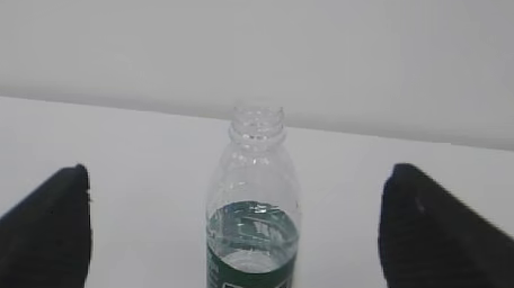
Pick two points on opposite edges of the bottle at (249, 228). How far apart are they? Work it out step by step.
Real span ≈ 5.6 cm
Edges: (205, 228), (299, 228)
Span in the image = 299 - 205 = 94 px
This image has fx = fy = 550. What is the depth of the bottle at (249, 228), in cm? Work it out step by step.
Distance from the camera = focal length × real span / span in the image = 550 × 5.6 / 94 = 32.8 cm
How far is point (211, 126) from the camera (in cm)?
60.0
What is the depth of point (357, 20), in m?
0.554
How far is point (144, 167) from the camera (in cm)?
53.7
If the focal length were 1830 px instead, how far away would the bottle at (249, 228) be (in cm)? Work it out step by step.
Distance from the camera = focal length × real span / span in the image = 1830 × 5.6 / 94 = 109.0 cm
